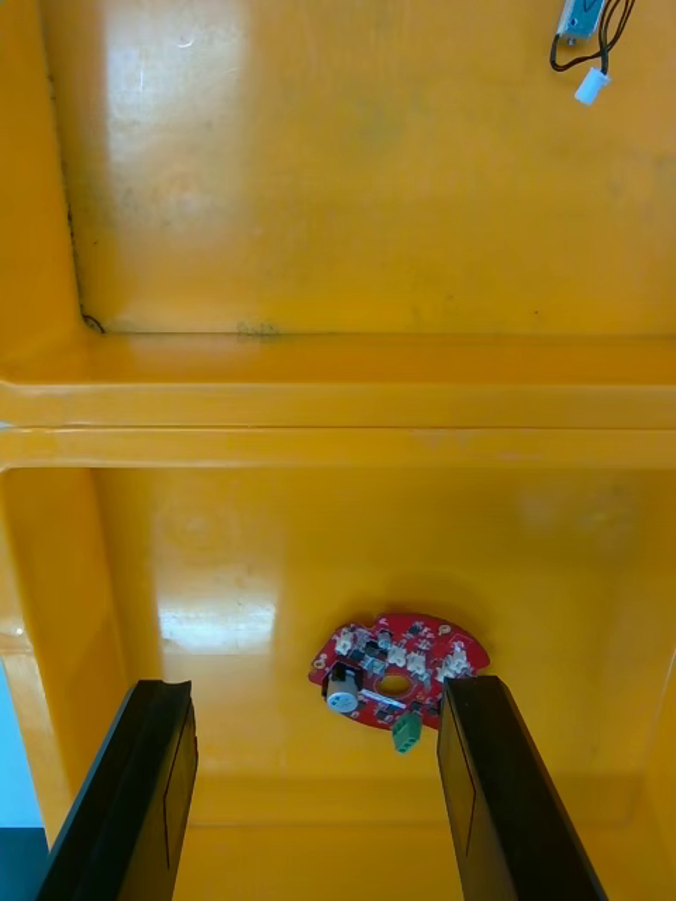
Question: To grasp the green terminal block seen at (407, 729), what opening width is needed?
Answer: Approximately 15 mm.

Question: Give an estimate of the distance between the green terminal block seen at (407, 729) and the round red circuit board seen at (421, 655).
Answer: Approximately 52 mm.

